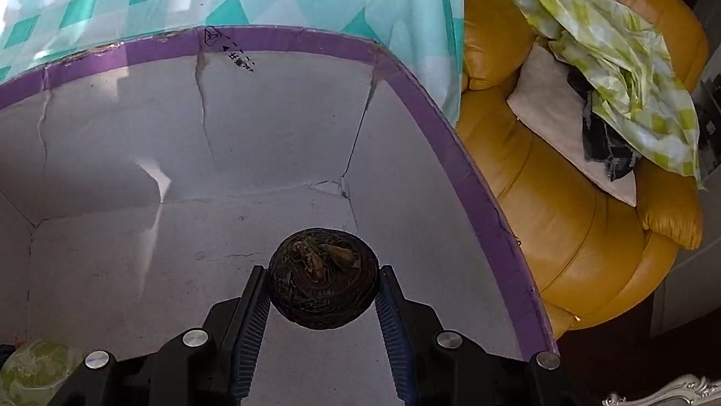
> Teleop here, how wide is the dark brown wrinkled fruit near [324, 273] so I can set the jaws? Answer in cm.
approximately 3.8 centimeters
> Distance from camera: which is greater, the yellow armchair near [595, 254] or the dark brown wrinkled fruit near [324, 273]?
the yellow armchair
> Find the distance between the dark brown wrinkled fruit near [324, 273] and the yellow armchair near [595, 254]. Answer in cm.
approximately 73.6 centimeters
